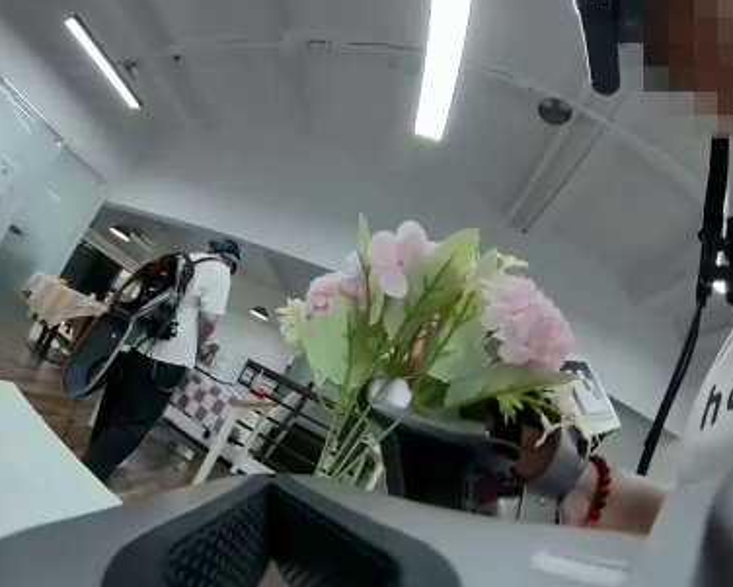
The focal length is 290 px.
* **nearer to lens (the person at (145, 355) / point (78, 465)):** point (78, 465)
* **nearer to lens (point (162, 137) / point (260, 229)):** point (260, 229)
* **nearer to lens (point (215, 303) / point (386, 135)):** point (215, 303)
